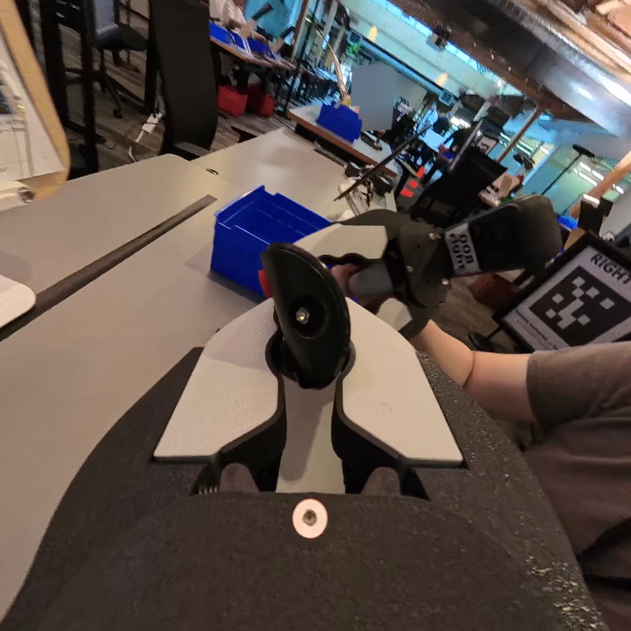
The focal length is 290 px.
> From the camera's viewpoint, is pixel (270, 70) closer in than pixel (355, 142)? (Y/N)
N.
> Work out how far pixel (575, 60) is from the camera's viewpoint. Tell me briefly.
The camera is 4.28 m from pixel (575, 60).
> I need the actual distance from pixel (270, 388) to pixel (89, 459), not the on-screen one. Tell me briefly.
Estimated: 0.04 m.
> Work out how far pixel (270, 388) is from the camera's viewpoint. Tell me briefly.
Approximately 0.08 m.
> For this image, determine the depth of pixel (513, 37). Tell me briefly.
Roughly 4.44 m.
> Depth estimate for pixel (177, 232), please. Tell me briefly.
0.52 m from the camera.
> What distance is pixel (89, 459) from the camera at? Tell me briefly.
0.06 m.
